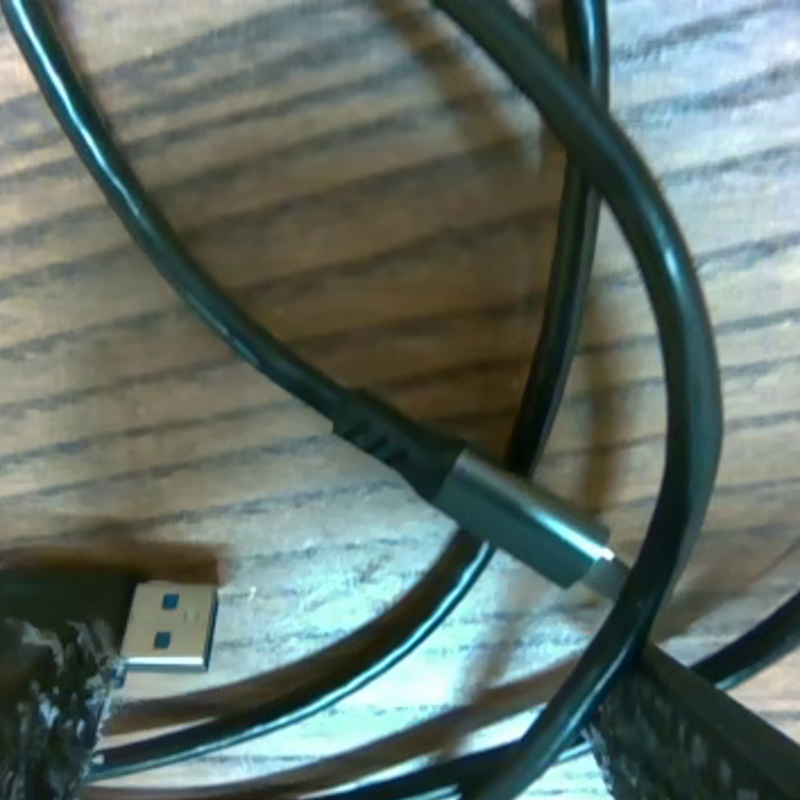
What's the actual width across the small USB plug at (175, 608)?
0.5 in
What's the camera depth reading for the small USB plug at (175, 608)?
4.2 in
